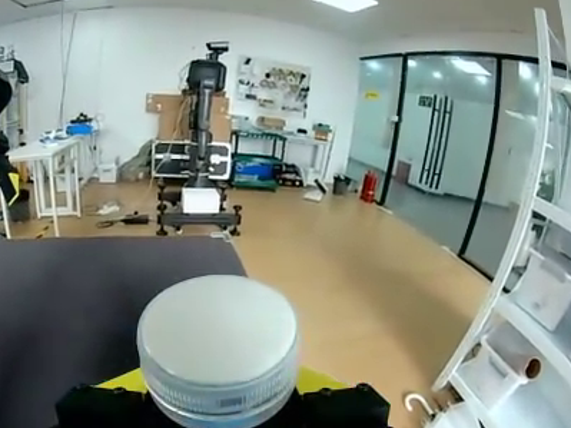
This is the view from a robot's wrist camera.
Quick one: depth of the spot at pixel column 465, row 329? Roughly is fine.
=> Close to 1.7 m.
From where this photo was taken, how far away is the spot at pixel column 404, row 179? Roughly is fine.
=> About 3.8 m.
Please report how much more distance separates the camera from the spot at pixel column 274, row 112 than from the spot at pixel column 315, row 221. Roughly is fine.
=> It's 1.1 m farther away.
